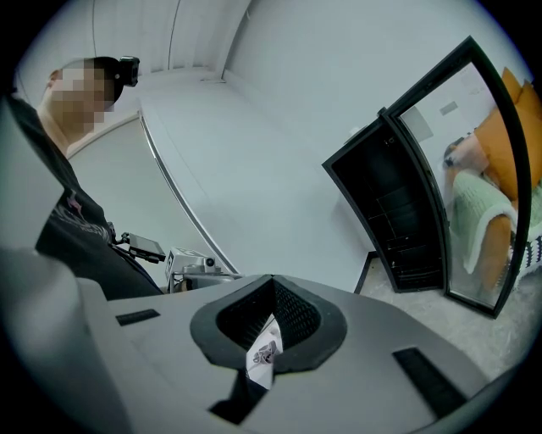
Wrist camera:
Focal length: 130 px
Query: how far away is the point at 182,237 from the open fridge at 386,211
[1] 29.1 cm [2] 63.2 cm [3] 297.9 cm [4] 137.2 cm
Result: 4
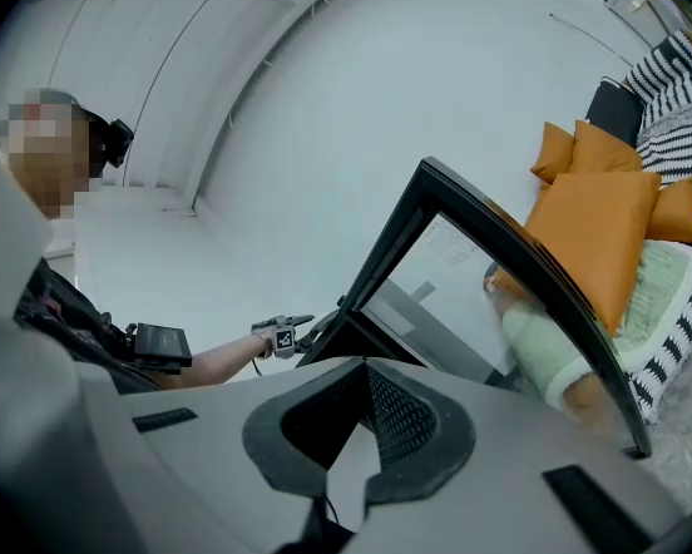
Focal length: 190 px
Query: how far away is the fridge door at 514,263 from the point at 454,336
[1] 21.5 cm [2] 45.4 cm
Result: 1
